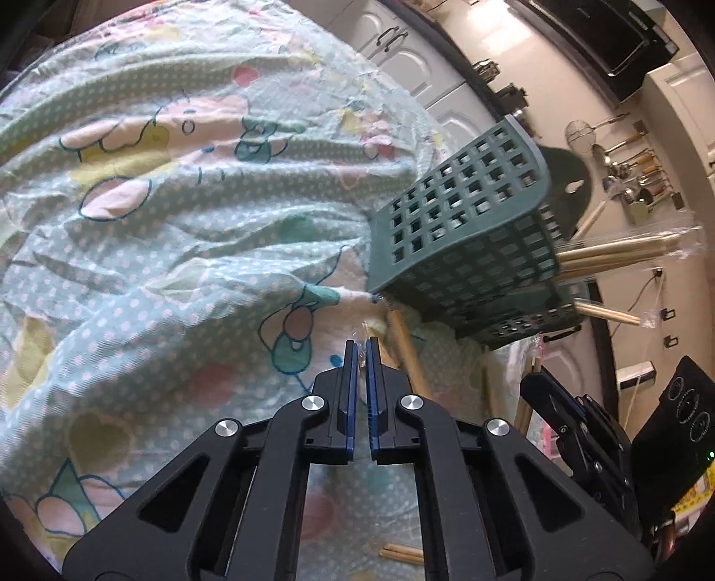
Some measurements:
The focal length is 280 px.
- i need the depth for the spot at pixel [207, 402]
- roughly 0.084 m
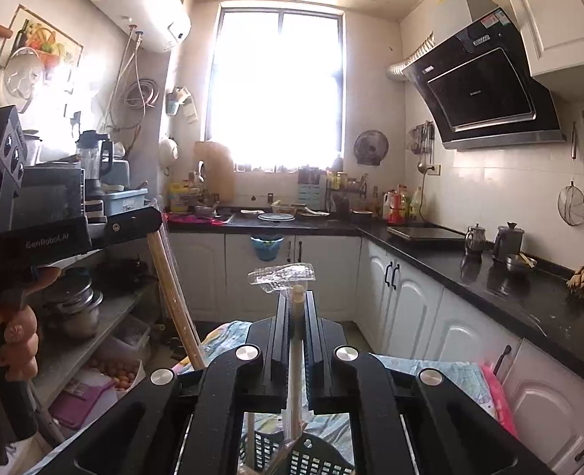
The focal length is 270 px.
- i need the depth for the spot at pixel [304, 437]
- roughly 0.268 m
